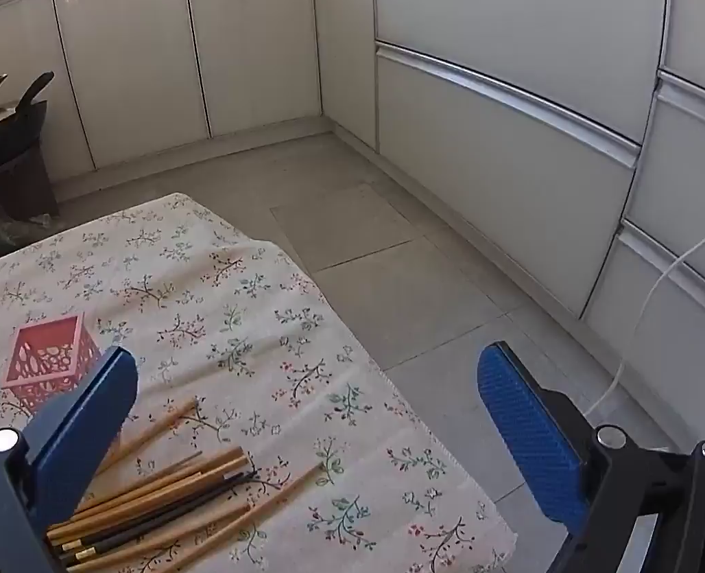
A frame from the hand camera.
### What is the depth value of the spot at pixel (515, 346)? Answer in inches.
Close to 29.6 inches.

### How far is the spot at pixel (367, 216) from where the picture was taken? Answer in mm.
1079 millimeters or so.

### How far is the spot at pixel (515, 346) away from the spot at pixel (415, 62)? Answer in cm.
They're about 63.1 centimeters apart.

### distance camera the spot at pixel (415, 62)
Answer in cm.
The spot at pixel (415, 62) sits about 83.6 centimeters away.

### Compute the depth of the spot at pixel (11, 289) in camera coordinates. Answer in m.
The camera is 0.466 meters from the spot at pixel (11, 289).

